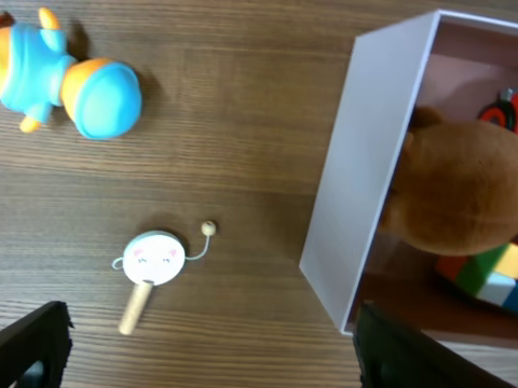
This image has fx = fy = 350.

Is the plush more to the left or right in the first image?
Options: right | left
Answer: right
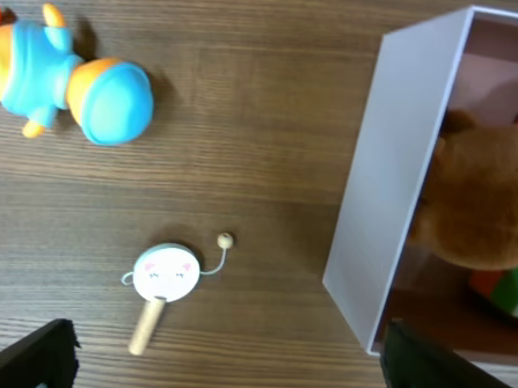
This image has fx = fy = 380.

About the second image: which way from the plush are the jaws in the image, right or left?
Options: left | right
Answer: left
